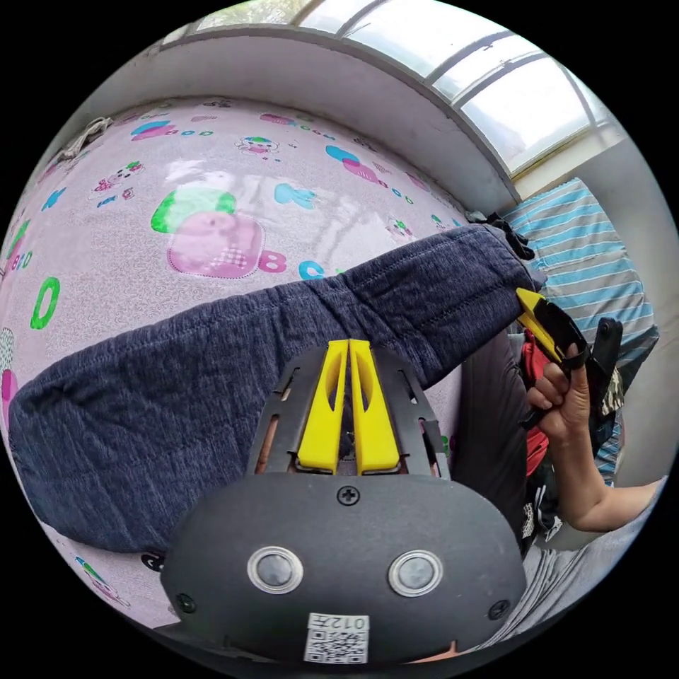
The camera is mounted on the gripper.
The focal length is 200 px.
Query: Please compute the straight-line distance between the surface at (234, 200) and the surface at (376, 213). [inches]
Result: That's roughly 13.4 inches.
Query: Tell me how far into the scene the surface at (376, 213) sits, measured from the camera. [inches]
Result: 17.5 inches or so.
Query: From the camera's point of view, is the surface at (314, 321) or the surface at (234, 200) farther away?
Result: The surface at (234, 200), I'd say.
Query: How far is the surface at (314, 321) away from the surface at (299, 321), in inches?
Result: It comes to 0.6 inches.
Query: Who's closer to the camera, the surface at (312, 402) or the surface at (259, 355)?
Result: The closer one is the surface at (312, 402).
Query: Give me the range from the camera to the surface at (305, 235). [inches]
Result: I'd say 12.2 inches.
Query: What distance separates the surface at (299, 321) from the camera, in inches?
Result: It's 8.2 inches away.
